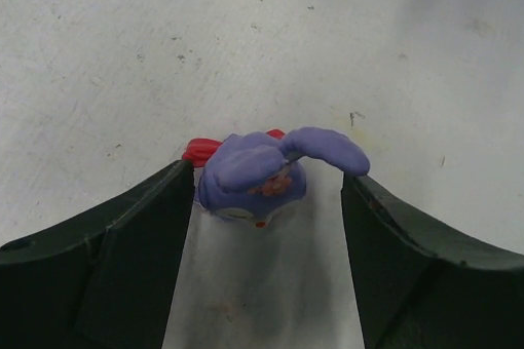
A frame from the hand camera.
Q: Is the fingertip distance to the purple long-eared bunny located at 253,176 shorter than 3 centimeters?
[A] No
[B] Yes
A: [A]
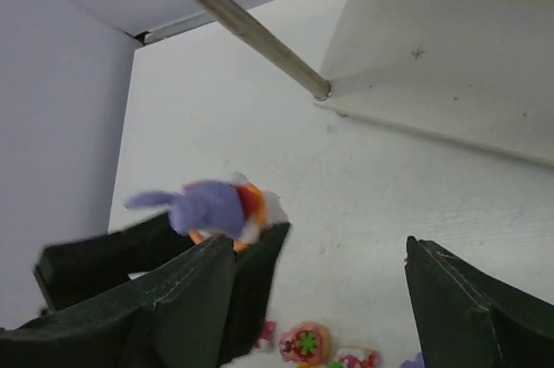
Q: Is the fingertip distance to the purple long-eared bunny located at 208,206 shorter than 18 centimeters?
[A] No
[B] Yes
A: [B]
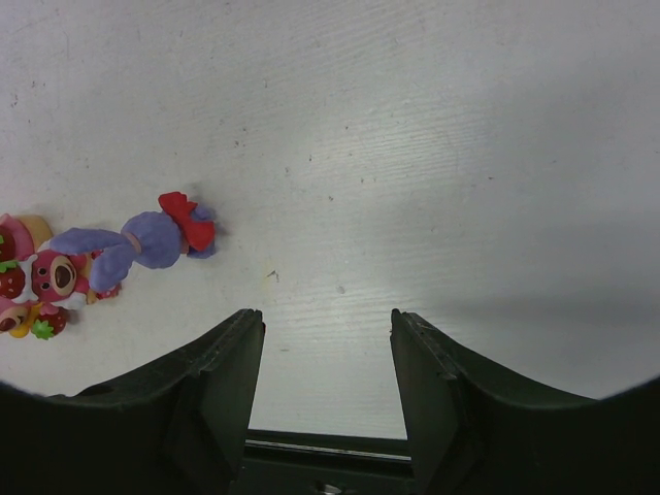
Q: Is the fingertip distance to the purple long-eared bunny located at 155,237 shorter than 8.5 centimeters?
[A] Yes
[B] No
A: [B]
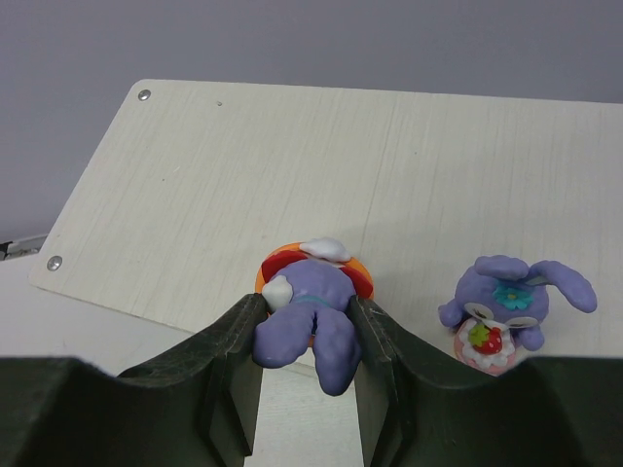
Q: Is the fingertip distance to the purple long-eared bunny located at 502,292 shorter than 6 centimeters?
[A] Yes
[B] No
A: [B]
